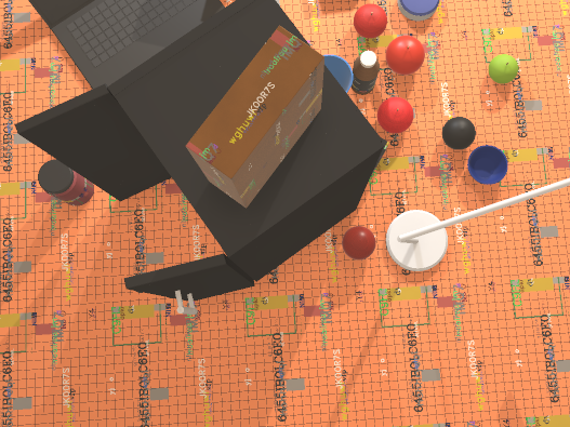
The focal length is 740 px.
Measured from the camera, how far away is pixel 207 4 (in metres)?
1.546

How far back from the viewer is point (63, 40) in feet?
5.060

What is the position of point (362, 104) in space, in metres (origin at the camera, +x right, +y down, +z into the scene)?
(0.161, -0.226, 1.517)

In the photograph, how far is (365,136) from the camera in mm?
953

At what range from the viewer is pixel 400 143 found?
150.2 cm

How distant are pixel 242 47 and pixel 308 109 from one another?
0.157 m

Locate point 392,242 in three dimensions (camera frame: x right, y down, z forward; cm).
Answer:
(21.2, 5.8, 145.5)

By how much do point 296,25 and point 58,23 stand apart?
0.497m

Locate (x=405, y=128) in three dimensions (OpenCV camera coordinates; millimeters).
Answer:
(239, -170, 1459)

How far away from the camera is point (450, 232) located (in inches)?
57.96

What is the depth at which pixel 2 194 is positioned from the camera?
1509mm

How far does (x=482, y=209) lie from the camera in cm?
125.2

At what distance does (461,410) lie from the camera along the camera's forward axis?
142.1 centimetres

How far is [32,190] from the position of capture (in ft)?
4.950

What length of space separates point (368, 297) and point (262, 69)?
0.782 metres

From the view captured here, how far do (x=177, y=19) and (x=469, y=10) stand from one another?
0.616m

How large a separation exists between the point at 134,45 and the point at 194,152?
2.799 feet
